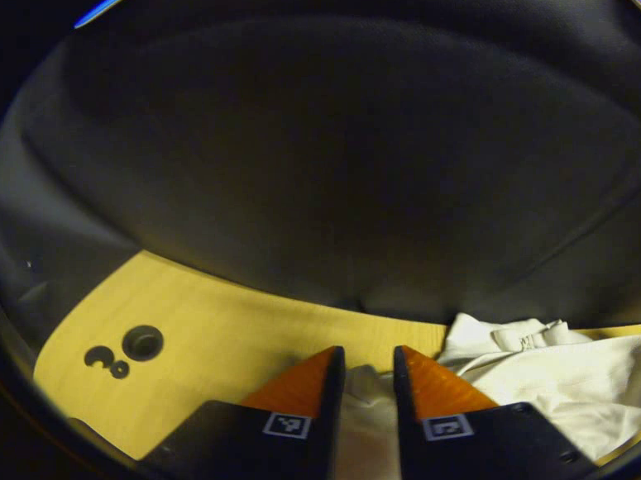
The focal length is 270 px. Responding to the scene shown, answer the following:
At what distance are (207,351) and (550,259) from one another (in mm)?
287

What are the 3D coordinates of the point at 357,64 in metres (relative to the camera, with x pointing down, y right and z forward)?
(-0.068, 0.009, 0.071)

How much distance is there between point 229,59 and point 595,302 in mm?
320

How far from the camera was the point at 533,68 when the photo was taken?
4.8 centimetres

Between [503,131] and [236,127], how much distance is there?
0.364 ft

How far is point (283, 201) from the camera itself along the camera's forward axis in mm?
138

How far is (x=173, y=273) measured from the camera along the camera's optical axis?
0.302m

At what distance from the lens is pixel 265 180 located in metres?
0.128

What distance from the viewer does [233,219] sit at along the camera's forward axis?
6.38 inches

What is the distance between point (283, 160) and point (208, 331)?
0.694ft

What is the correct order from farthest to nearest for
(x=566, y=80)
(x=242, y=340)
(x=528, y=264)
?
(x=242, y=340) > (x=528, y=264) > (x=566, y=80)

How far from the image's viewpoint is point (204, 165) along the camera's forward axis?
130mm

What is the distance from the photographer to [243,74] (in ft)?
0.274

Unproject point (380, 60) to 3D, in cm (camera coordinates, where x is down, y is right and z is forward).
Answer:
(-6.8, 1.6, 6.8)

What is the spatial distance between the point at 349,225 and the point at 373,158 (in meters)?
0.048

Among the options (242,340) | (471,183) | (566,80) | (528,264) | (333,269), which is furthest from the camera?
(242,340)

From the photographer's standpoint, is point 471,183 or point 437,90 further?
point 471,183

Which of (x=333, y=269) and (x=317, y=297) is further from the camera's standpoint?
(x=317, y=297)

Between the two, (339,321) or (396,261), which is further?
(339,321)

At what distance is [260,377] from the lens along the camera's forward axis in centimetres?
19.9

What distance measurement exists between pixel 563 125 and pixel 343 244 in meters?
0.132

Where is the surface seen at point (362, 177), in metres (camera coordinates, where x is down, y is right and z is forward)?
(-0.031, 0.018, 0.111)

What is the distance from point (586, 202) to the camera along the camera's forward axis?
0.077m
